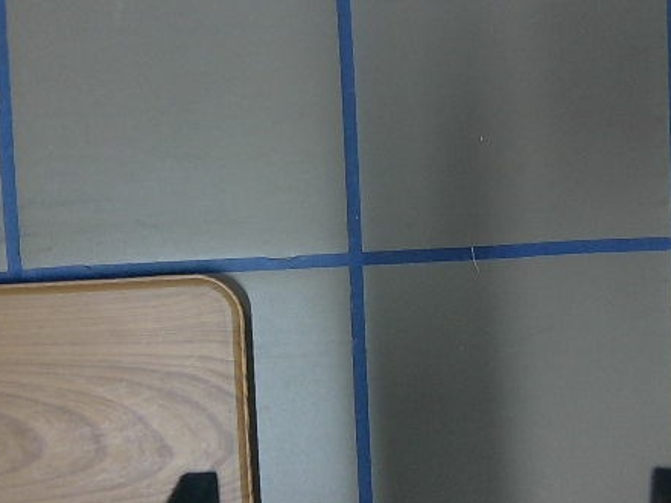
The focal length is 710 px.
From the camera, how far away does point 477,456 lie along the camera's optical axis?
519 millimetres

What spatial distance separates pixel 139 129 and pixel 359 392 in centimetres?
24.7

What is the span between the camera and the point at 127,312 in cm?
51.2

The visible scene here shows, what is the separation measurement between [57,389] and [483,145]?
1.154 feet

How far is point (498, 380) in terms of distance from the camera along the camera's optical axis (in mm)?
516

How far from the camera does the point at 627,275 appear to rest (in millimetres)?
512

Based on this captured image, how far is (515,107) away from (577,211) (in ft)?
0.29

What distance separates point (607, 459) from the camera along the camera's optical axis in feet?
1.70

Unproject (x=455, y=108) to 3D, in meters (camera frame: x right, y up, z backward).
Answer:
(0.087, 0.104, -0.507)

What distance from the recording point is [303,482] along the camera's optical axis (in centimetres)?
52.1

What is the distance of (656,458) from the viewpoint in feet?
1.70

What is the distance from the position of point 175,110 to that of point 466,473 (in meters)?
0.34

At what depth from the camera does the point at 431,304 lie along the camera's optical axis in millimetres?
514

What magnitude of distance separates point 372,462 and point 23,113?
1.158 feet

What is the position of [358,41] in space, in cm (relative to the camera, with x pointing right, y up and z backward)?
(1.6, 15.1, -50.5)

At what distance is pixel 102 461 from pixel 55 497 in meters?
0.04

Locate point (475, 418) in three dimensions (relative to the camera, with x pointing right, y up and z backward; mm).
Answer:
(103, -123, -518)

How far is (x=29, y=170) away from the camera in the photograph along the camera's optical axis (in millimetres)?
510
